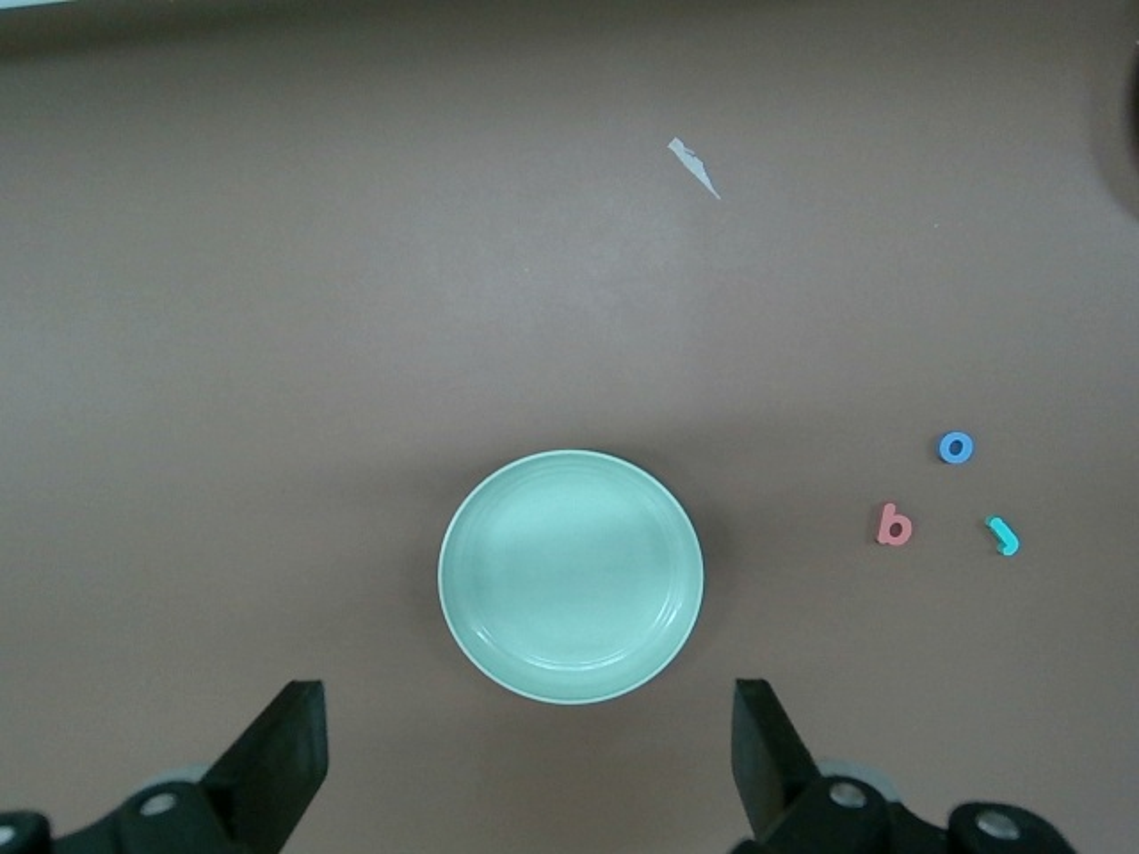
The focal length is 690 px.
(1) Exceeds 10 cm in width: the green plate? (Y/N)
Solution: Y
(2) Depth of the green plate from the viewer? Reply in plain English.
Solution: From where the picture was taken, the green plate is about 53.4 cm away.
